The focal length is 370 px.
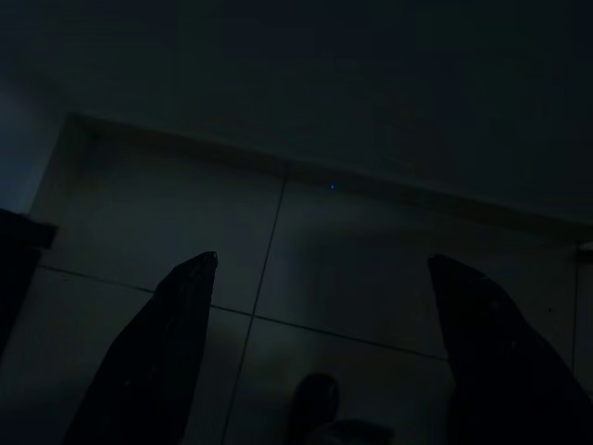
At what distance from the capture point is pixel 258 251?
2.207 feet

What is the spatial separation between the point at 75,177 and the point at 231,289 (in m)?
0.37

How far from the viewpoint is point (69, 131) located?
2.209 feet

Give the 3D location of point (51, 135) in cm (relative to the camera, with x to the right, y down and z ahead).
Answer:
(-42.4, -15.5, 63.6)

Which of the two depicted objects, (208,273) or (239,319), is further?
(239,319)

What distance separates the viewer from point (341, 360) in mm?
640

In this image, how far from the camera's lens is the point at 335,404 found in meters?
0.61

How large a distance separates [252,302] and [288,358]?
0.11 metres

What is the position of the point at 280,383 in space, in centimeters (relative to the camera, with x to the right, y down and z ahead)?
(-2.7, 26.7, 62.6)

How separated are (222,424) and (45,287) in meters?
0.40

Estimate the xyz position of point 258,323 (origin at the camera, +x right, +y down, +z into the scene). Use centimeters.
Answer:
(-6.5, 16.9, 64.3)

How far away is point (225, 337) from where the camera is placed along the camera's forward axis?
2.080 feet

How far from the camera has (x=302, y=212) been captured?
2.268 ft

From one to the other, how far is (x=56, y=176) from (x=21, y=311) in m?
0.25

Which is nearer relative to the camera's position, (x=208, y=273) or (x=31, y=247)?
(x=208, y=273)

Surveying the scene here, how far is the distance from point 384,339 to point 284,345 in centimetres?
17.4

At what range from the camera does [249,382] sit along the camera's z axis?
2.043 ft

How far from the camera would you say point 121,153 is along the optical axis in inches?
28.72

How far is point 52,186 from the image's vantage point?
67.5 cm

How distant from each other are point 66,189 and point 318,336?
0.54 m
